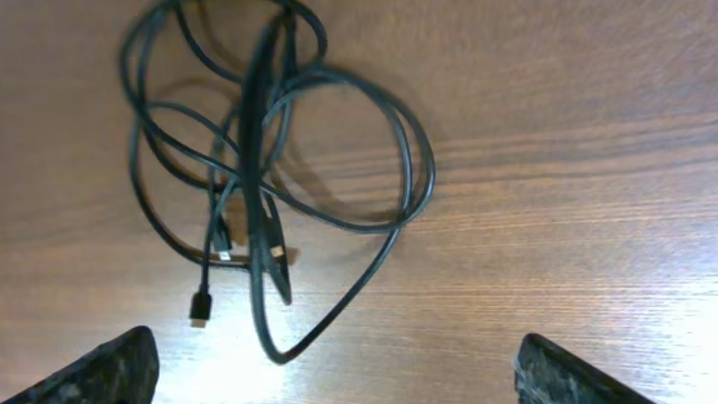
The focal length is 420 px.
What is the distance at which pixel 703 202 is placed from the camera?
229mm

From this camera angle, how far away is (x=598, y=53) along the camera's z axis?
0.23 m

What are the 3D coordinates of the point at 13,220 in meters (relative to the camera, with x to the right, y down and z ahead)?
(-0.404, 0.021, 0.467)

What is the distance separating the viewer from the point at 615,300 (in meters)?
0.25

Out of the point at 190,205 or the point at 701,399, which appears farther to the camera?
the point at 190,205

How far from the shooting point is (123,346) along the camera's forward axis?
7.9 cm

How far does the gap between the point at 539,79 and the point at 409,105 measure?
78 mm

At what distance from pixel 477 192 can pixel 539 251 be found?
0.05 meters

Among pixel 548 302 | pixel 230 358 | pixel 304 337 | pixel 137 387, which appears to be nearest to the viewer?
pixel 137 387

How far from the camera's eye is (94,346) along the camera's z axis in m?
0.46

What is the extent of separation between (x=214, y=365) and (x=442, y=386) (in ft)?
0.71

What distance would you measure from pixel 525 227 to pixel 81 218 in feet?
1.39

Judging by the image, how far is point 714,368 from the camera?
0.24 m

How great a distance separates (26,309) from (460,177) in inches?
21.61

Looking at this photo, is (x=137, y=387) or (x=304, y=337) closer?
(x=137, y=387)

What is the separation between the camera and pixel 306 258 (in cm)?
32.9

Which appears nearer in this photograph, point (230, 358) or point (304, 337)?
point (304, 337)

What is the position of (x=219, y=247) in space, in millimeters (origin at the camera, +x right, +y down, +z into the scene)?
(-120, 39, 354)

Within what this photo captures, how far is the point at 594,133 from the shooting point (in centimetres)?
24.0

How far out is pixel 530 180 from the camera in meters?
0.26

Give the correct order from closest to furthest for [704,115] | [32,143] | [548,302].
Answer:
[704,115]
[548,302]
[32,143]

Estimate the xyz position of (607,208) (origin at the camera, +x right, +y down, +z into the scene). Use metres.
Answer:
(0.143, 0.004, 0.246)

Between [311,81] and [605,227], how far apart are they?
0.681 feet
